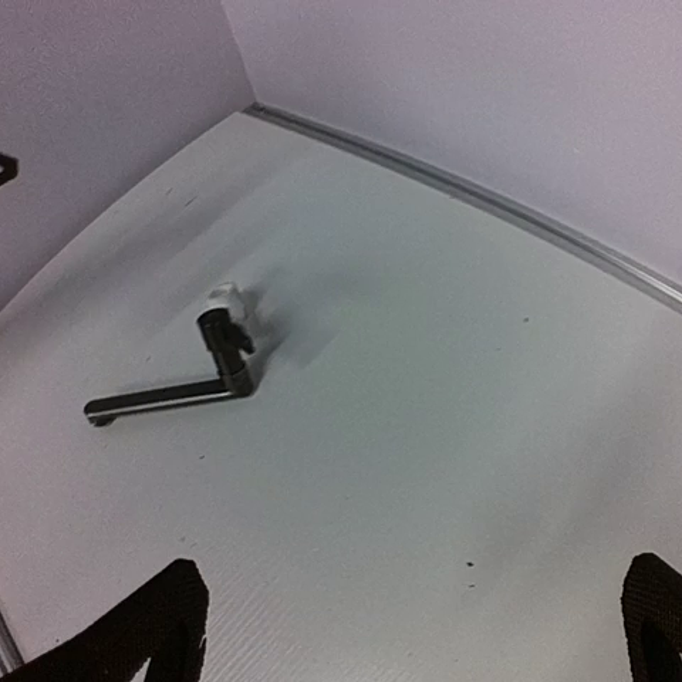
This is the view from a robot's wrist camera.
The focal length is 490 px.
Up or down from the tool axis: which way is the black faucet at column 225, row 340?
down
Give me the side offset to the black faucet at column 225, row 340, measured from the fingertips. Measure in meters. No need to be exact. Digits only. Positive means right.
-0.17
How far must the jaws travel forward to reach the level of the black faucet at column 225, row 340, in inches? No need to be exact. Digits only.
12
